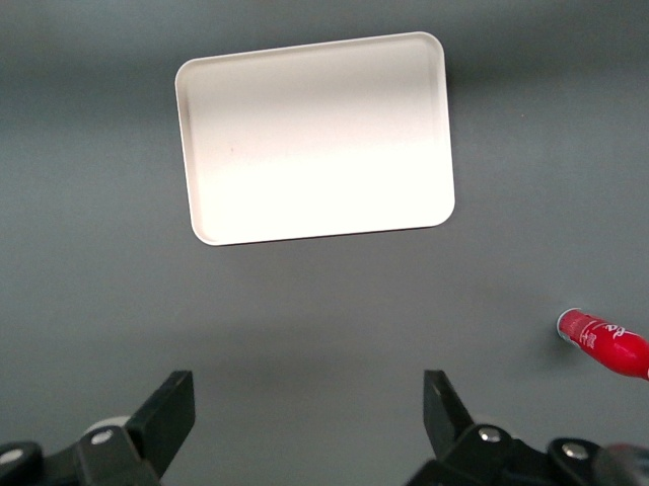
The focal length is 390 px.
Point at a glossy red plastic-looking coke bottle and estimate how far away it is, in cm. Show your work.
Pixel: (619, 348)
Endpoints: (598, 360), (615, 325)
Span in pixels = √((615 - 598)² + (360 - 325)²) = 39 px
Actual span ≈ 4.7 cm
Depth = focal length · actual span / span in pixels = 390 · 4.7 / 39 = 47.0 cm
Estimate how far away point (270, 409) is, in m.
0.59
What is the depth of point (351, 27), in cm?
53.7
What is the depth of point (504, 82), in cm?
53.2
